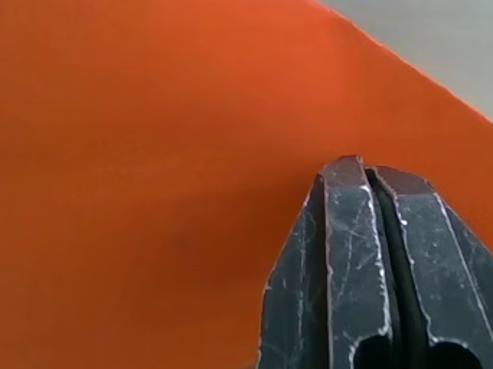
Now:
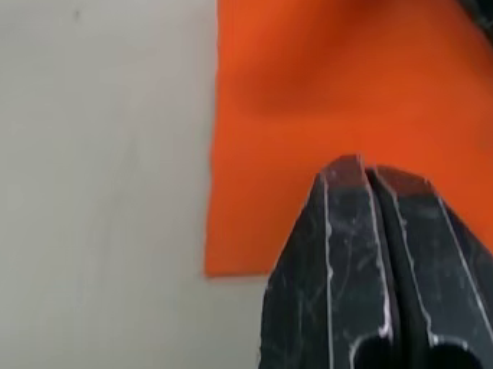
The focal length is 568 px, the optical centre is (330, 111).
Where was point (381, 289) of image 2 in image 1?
on the gripper
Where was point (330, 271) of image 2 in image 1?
on the gripper
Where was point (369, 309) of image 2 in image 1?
on the gripper
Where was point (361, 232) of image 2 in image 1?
on the gripper
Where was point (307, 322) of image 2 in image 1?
on the gripper
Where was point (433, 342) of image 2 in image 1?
on the gripper
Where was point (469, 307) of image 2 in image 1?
on the gripper
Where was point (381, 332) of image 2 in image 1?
on the gripper
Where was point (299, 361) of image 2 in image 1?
on the gripper
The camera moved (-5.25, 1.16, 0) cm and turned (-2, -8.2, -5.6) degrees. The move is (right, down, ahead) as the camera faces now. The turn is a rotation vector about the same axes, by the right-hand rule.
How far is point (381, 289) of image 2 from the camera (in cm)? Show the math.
Match in image 1: it moves with the camera, so can't triangulate
Depth ≈ 6.3 cm
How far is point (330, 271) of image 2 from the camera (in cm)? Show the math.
Match in image 1: it moves with the camera, so can't triangulate
Depth ≈ 6.4 cm
